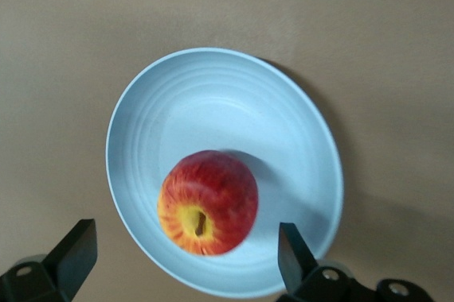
- How wide does the apple measure?
- Just about 2.6 in.
- I want to know how far the blue plate at pixel (189, 112) is from the apple at pixel (207, 201).
- Approximately 3.5 in.
- Looking at this photo, is the apple or the blue plate farther from where the picture was taken?
- The blue plate is the more distant one.
